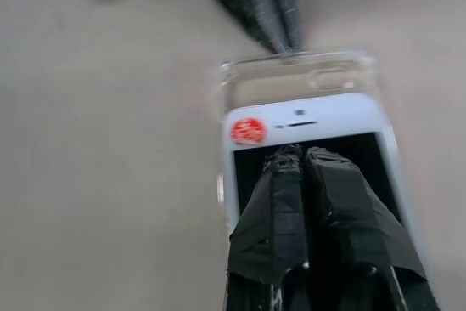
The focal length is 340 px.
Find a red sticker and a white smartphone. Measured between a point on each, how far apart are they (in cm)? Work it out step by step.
Red sticker: pixel (248, 130), depth ≈ 11.2 cm
White smartphone: pixel (345, 123), depth ≈ 11.4 cm
Offset in the image plane ≈ 3.3 cm
Depth offset = 11.4 − 11.2 = 0.2 cm
Distance = √(offset in the image plane² + depth offset²) = √(3.3² + 0.2²) = 3.3 cm
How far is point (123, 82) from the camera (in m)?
0.126
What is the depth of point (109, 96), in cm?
12.5
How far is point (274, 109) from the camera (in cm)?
11.5
